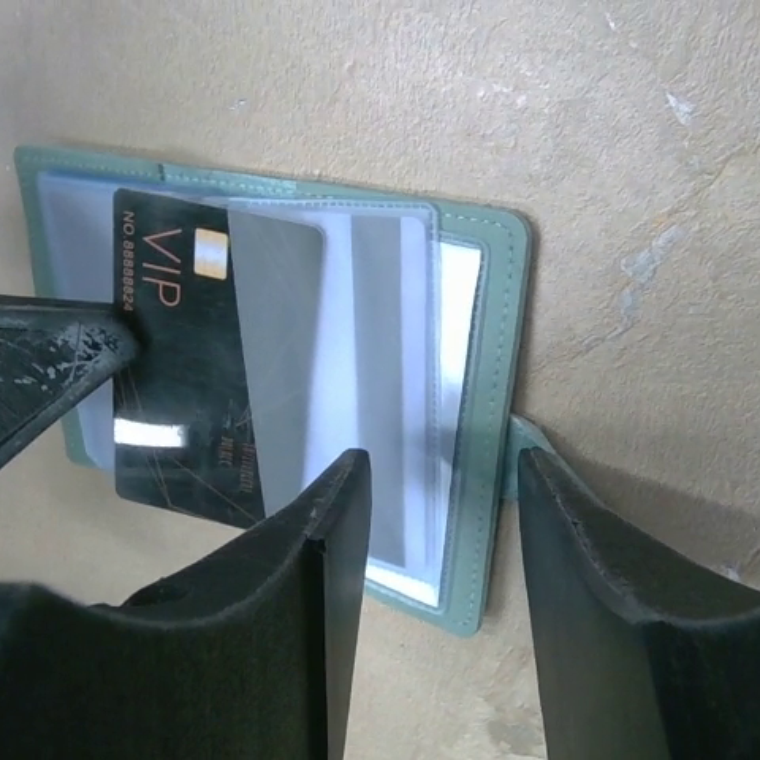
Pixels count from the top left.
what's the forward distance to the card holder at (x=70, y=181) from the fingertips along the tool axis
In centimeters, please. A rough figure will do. 9 cm
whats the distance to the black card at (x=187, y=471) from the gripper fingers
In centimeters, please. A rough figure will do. 9 cm
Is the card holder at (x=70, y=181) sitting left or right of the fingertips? left
